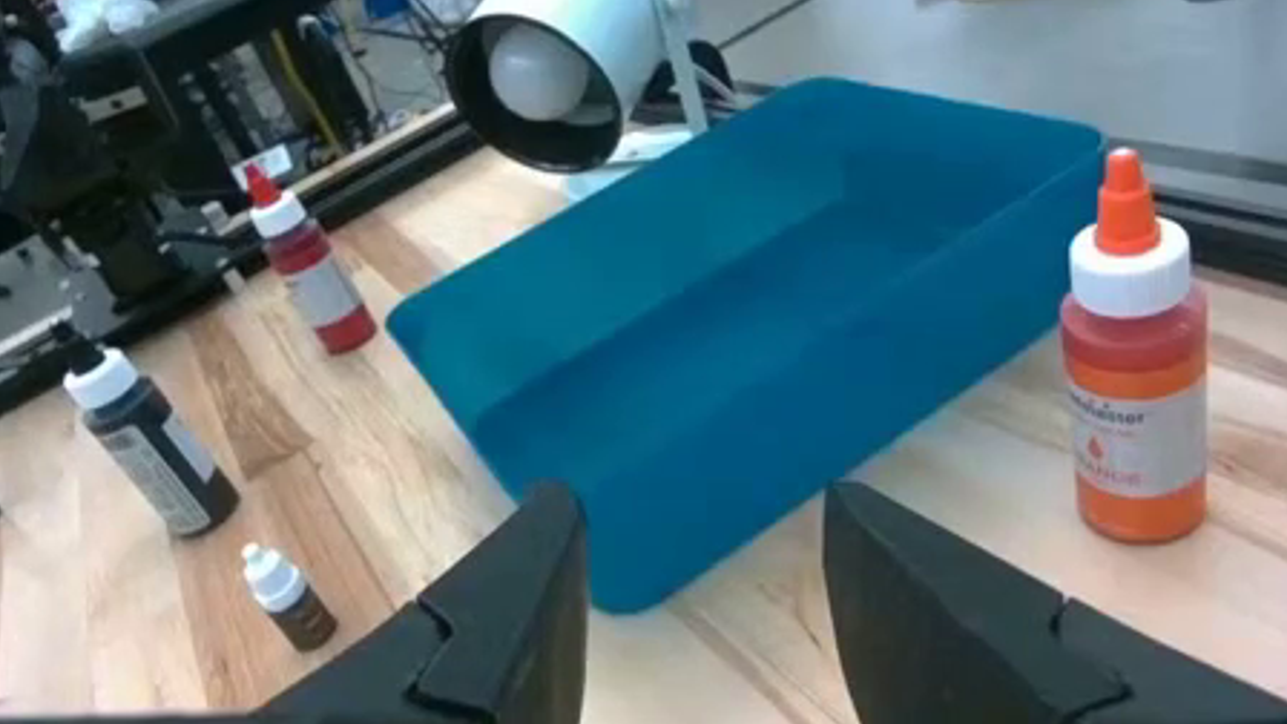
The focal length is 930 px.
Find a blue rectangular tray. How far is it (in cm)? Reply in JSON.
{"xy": [713, 334], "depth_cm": 44.3}
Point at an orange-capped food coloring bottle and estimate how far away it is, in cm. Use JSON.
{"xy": [1136, 311], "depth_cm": 23.1}
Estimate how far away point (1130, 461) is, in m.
0.256
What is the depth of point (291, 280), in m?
0.533
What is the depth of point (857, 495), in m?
0.100
